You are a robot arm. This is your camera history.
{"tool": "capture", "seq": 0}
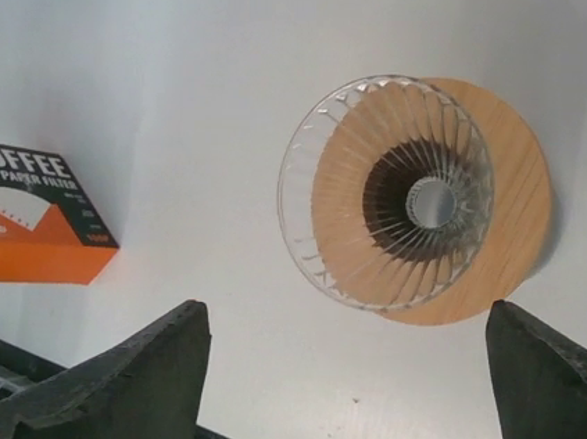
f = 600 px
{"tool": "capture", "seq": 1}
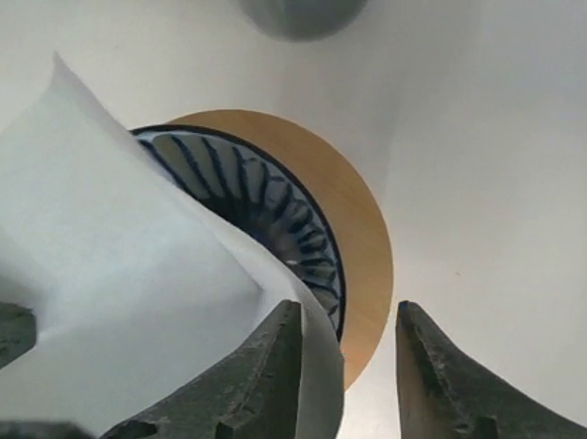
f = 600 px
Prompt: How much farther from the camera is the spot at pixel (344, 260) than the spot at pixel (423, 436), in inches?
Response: by 4.9 inches

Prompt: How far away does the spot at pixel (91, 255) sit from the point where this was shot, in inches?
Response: 6.0 inches or so.

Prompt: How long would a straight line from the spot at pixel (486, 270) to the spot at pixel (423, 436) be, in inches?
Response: roughly 10.7 inches

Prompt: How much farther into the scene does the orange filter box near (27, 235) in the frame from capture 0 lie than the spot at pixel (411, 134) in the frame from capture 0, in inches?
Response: Approximately 8.9 inches.

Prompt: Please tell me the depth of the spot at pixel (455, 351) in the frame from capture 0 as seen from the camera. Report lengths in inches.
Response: I'd estimate 16.2 inches.

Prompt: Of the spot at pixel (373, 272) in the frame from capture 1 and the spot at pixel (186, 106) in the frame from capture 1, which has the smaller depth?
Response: The spot at pixel (373, 272) in the frame from capture 1, it seems.

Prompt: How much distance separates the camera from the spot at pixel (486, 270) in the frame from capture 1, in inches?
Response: 13.5 inches.

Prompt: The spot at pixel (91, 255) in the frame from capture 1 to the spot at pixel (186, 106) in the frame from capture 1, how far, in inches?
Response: ~9.3 inches

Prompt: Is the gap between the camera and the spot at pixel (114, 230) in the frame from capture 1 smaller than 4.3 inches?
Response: no

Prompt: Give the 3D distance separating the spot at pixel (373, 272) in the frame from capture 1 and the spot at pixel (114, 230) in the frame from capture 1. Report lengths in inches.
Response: About 3.8 inches apart.

